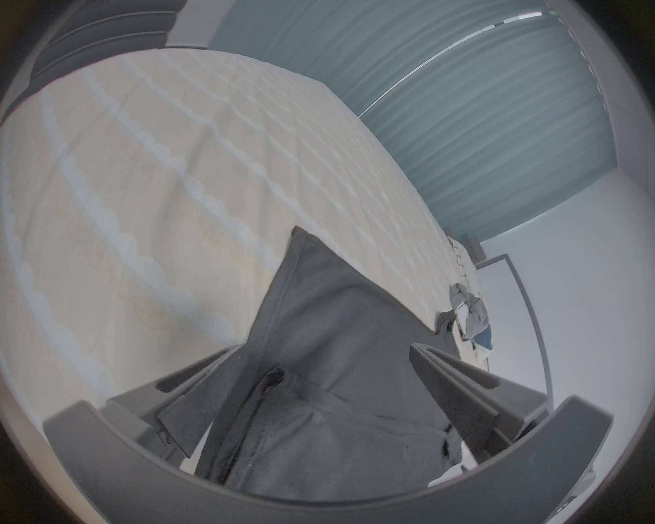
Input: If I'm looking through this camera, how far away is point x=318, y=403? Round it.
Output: 12 centimetres
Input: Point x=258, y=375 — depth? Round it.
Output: 11 centimetres
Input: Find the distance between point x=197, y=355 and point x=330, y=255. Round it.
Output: 16 centimetres
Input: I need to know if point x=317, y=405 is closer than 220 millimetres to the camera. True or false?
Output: true
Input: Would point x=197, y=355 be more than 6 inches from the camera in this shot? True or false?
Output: false
